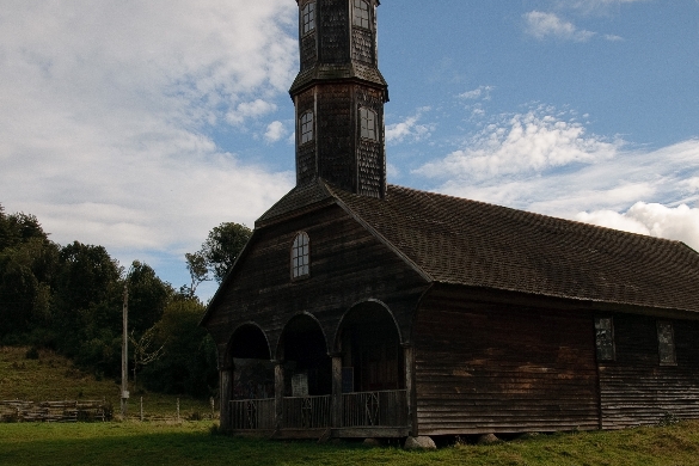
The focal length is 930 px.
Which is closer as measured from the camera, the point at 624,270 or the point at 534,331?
the point at 534,331

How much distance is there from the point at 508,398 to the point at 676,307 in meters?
7.86

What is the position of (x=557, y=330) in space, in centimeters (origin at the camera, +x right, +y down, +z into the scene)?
(595, 280, 2701)

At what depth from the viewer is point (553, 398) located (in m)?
26.5

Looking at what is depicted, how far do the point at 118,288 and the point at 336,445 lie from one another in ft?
180

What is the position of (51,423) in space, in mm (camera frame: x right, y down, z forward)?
(-13367, 8569, 40674)

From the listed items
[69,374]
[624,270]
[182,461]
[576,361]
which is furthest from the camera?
[69,374]

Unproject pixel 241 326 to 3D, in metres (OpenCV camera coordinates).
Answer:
(-3.50, 3.05, 29.90)

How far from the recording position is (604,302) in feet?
89.3

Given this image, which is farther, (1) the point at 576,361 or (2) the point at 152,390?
(2) the point at 152,390

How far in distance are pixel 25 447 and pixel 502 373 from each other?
14.5 meters

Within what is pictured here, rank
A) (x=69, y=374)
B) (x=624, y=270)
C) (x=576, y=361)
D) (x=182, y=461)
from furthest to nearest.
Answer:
(x=69, y=374), (x=624, y=270), (x=576, y=361), (x=182, y=461)

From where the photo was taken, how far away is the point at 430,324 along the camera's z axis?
24.2 metres

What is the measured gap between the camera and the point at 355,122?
29141 millimetres

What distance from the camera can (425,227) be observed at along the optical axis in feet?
91.2

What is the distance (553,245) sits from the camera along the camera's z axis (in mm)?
31788

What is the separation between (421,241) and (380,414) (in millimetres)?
4909

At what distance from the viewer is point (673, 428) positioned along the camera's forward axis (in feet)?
90.9

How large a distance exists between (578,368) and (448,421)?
5.39m

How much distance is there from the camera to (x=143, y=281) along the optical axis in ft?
244

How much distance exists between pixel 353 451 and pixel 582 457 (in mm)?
5563

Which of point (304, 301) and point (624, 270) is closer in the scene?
point (304, 301)

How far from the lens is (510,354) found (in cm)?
2570
